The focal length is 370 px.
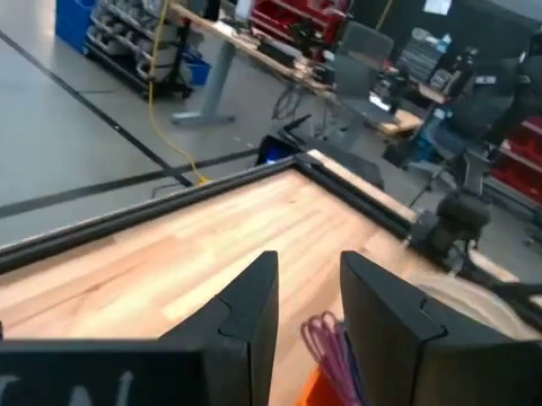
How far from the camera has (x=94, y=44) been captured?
3287 mm

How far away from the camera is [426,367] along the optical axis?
5.7 centimetres

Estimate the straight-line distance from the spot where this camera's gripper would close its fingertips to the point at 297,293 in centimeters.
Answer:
44.3

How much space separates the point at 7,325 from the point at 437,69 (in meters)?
5.07

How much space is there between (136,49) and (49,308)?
120.92 inches

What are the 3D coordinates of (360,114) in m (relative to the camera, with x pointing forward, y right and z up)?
(1.924, 0.475, 0.468)

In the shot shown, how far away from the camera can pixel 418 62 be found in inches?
180.54

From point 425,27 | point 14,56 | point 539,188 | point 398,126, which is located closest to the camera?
point 398,126

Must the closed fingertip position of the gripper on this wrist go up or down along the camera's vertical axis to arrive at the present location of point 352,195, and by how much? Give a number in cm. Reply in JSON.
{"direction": "up", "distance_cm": 3.7}

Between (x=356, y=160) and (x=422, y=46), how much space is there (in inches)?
146.33

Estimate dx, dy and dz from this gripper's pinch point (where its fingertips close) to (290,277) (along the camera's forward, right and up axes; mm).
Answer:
(451, 18, -95)

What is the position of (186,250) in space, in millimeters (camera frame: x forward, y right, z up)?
(528, -121, -69)

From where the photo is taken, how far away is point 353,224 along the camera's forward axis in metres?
0.77

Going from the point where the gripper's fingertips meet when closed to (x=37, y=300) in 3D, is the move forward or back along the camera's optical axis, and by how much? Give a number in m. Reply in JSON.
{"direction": "forward", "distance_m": 0.276}

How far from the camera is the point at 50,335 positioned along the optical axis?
14.18 inches

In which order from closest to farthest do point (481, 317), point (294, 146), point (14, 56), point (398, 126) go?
point (481, 317) < point (294, 146) < point (398, 126) < point (14, 56)

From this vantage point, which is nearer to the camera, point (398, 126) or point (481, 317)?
point (481, 317)

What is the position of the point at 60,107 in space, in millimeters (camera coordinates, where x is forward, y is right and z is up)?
(2456, -1403, 636)

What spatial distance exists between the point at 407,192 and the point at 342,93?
72.62 inches

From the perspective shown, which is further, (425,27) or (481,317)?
(425,27)

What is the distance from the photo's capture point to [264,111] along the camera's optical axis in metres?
3.88

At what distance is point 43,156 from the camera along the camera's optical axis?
1.98m

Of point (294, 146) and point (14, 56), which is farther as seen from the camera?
point (14, 56)

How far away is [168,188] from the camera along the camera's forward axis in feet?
7.10

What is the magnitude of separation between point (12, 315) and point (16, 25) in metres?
3.98

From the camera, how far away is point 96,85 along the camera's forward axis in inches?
116.54

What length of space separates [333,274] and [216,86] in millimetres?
2729
